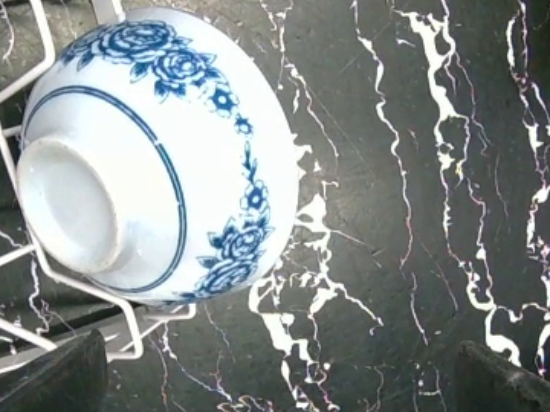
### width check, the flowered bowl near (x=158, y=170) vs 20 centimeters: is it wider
no

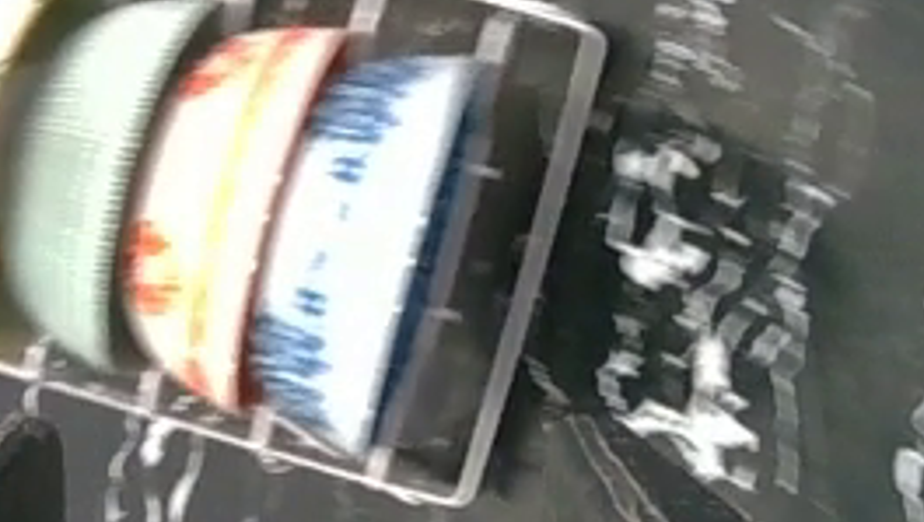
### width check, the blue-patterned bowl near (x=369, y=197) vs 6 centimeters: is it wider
no

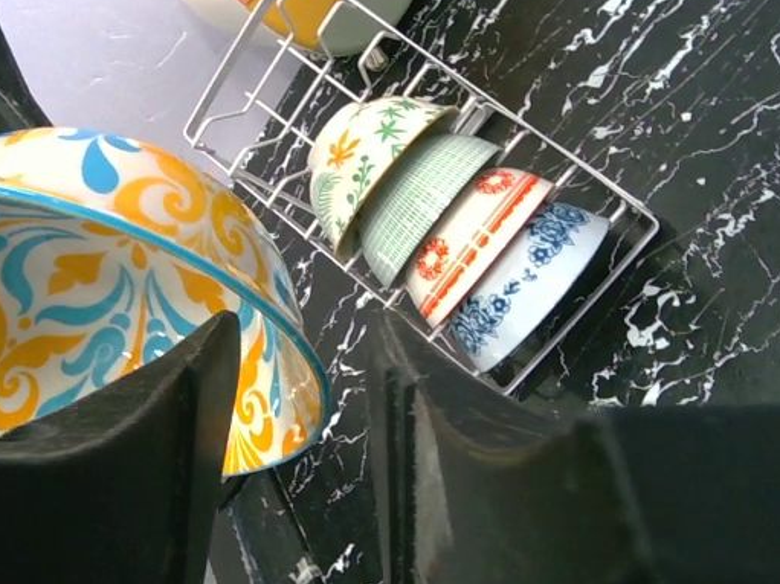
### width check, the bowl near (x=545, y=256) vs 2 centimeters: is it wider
yes

